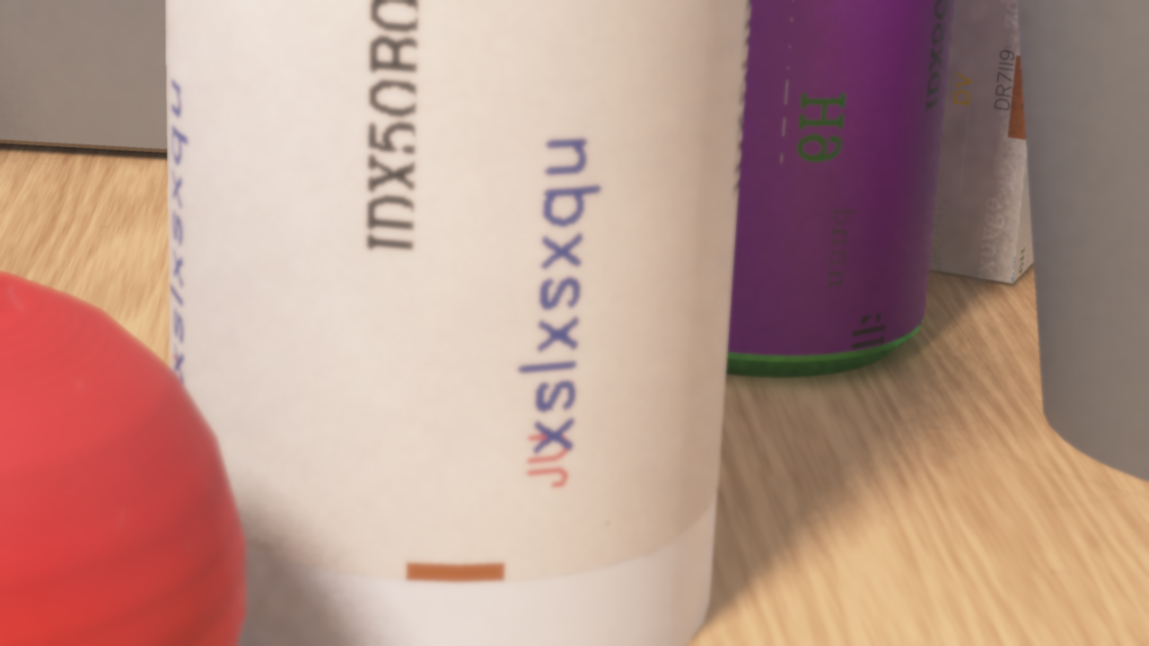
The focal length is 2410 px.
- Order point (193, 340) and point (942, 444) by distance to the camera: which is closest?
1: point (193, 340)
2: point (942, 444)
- 1: point (193, 340)
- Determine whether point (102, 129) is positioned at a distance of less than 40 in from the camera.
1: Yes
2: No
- 1: Yes
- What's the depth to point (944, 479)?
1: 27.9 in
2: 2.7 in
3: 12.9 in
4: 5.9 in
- 3: 12.9 in
